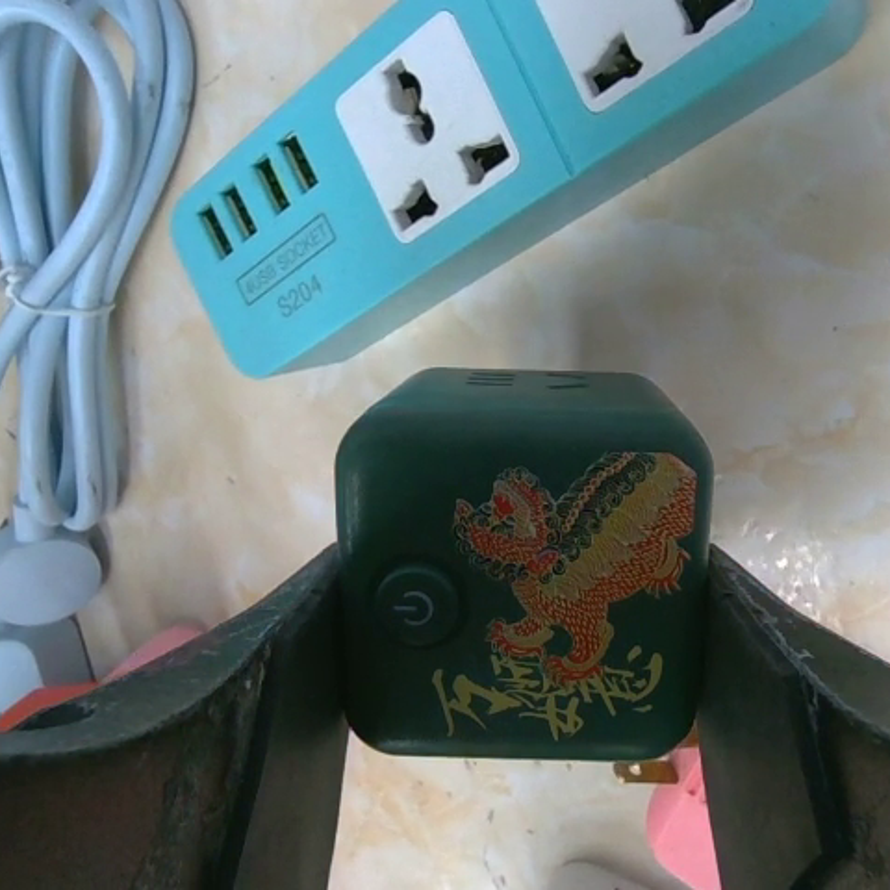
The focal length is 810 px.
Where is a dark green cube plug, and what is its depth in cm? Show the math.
Location: (525, 477)
Opposite edges: (344, 559), (706, 570)
Apparent size = √((706 - 344)² + (570 - 559)²) = 362 px
True size ≈ 5.3 cm
Depth = focal length · true size / apparent size = 810 · 5.3 / 362 = 11.9 cm
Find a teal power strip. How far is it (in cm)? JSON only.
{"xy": [499, 110], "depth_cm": 15.4}
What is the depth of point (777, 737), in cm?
9.2
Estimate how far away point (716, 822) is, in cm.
12.4
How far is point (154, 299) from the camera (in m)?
0.251
